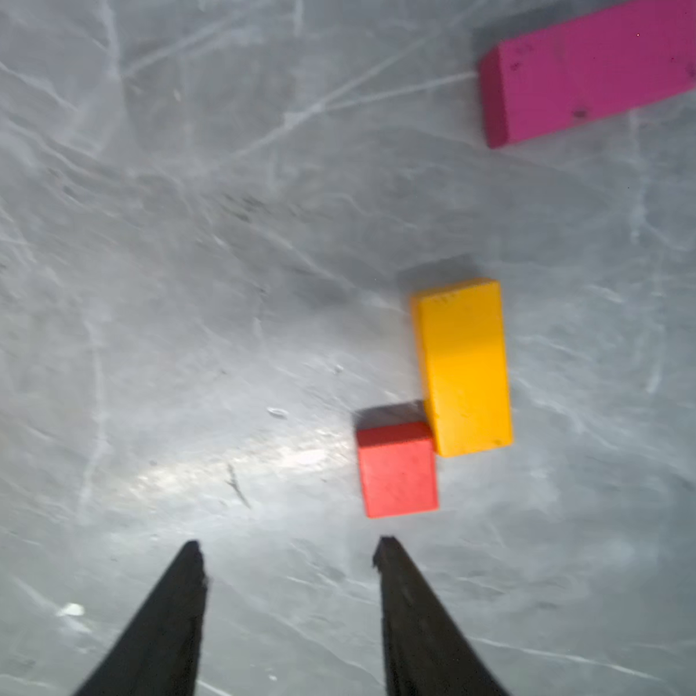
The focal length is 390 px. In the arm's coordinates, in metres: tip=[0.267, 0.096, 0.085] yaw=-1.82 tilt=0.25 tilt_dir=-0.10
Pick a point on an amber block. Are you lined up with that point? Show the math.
Amber block: pixel (463, 366)
Spot straight below the gripper: (303, 427)
Offset right in the image ≈ 0.060 m
Offset up in the image ≈ 0.030 m
Image right, in the arm's axes = (cos(yaw), sin(yaw)) = (cos(-1.82), sin(-1.82)) = (-0.247, -0.969)
Image up, in the arm's axes = (-sin(yaw), cos(yaw)) = (0.969, -0.247)
Move = offset right × image right + offset up × image up = 0.060 × (-0.247, -0.969) + 0.030 × (0.969, -0.247) = (0.014, -0.066) m
Target = tip + move = (0.267, 0.096) + (0.014, -0.066) = (0.281, 0.030) m
Distance to move = √(0.014² + (-0.066)²) = 0.067 m
Lined up (within 0.02 m)? 0.067 ≥ 0.02, so no
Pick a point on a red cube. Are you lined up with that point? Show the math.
Red cube: pixel (397, 471)
Spot straight below the gripper: (303, 427)
Offset right in the image ≈ 0.038 m
Offset up in the image ≈ -0.011 m
Image right, in the arm's axes = (cos(yaw), sin(yaw)) = (cos(-1.82), sin(-1.82)) = (-0.247, -0.969)
Image up, in the arm's axes = (-sin(yaw), cos(yaw)) = (0.969, -0.247)
Move = offset right × image right + offset up × image up = 0.038 × (-0.247, -0.969) + (-0.011) × (0.969, -0.247) = (-0.020, -0.034) m
Target = tip + move = (0.267, 0.096) + (-0.020, -0.034) = (0.247, 0.062) m
Distance to move = √((-0.020)² + (-0.034)²) = 0.039 m
Lined up (within 0.02 m)? 0.039 ≥ 0.02, so no
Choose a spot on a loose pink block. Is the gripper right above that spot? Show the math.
Loose pink block: pixel (588, 73)
Spot straight below the gripper: (303, 427)
Offset right in the image ≈ 0.090 m
Offset up in the image ≈ 0.121 m
Image right, in the arm's axes = (cos(yaw), sin(yaw)) = (cos(-1.82), sin(-1.82)) = (-0.247, -0.969)
Image up, in the arm's axes = (-sin(yaw), cos(yaw)) = (0.969, -0.247)
Move = offset right × image right + offset up × image up = 0.090 × (-0.247, -0.969) + 0.121 × (0.969, -0.247) = (0.095, -0.117) m
Target = tip + move = (0.267, 0.096) + (0.095, -0.117) = (0.362, -0.021) m
Distance to move = √(0.095² + (-0.117)²) = 0.151 m
Lined up (within 0.02 m)? 0.151 ≥ 0.02, so no
